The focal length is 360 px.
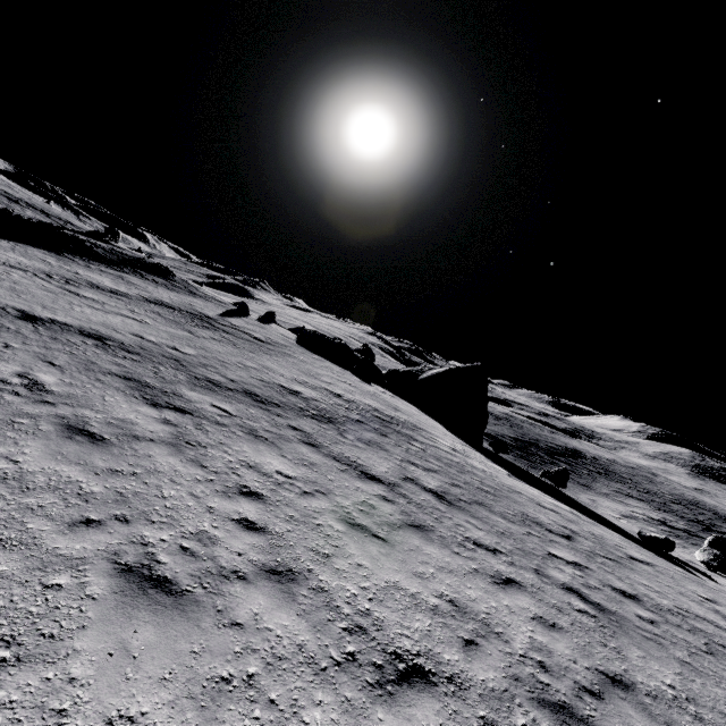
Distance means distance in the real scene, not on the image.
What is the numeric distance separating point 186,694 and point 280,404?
35.6 ft

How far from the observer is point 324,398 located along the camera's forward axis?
1789 centimetres

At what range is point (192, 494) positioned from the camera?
21.4ft

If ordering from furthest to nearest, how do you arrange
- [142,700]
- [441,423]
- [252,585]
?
[441,423] > [252,585] > [142,700]

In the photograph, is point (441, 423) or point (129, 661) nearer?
point (129, 661)

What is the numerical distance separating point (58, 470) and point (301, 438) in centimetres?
634

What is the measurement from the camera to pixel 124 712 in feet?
10.4

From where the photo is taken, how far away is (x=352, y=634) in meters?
4.89

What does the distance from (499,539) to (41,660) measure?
30.6ft

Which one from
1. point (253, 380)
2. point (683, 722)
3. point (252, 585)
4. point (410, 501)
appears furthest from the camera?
point (253, 380)

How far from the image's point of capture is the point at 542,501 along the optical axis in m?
15.0

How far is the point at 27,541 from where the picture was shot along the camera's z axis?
14.4 feet

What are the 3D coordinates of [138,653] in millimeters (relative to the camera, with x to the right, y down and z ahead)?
(-2259, 2934, 3660)

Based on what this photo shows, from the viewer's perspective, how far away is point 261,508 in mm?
6918

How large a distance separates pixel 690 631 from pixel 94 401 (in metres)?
15.1

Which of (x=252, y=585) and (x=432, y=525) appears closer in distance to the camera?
(x=252, y=585)

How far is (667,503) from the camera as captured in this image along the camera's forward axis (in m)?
53.5

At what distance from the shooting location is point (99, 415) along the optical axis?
26.1 feet

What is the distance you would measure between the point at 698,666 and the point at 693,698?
4.76ft

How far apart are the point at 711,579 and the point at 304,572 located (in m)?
17.7

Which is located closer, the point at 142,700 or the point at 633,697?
the point at 142,700

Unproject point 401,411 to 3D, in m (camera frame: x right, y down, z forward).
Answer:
(2.49, 3.16, 23.78)

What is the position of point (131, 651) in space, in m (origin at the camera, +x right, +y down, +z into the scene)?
(-2.33, 2.90, 3.65)
